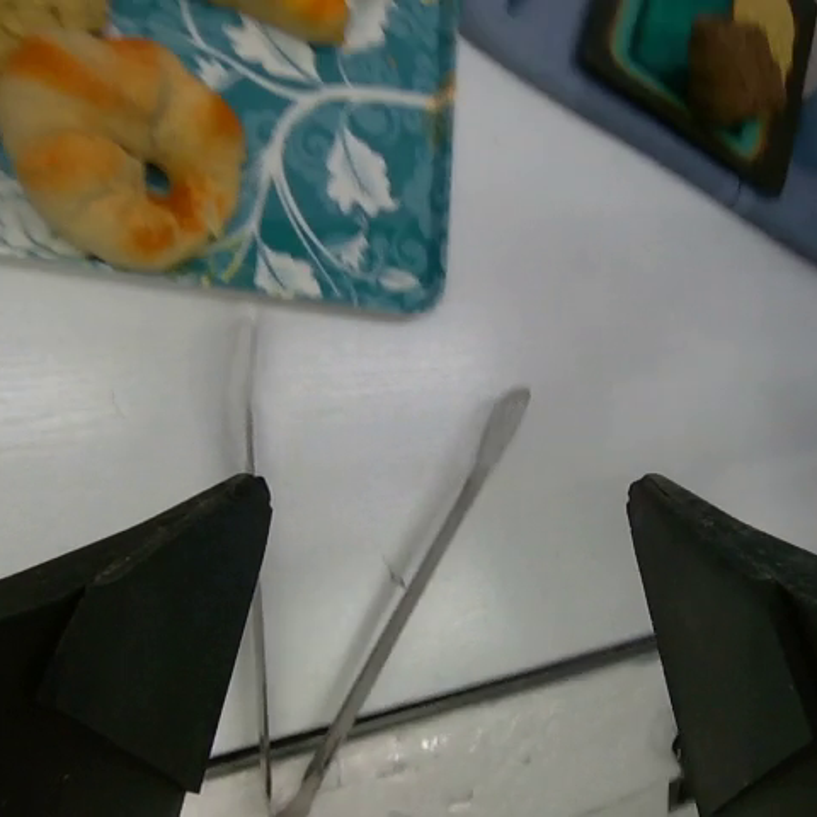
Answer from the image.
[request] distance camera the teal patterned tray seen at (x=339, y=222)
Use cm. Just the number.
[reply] 39
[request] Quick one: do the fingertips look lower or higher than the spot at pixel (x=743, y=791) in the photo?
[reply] Higher.
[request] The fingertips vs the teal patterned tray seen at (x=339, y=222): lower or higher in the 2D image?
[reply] Lower.
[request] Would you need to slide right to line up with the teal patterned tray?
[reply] Nope.
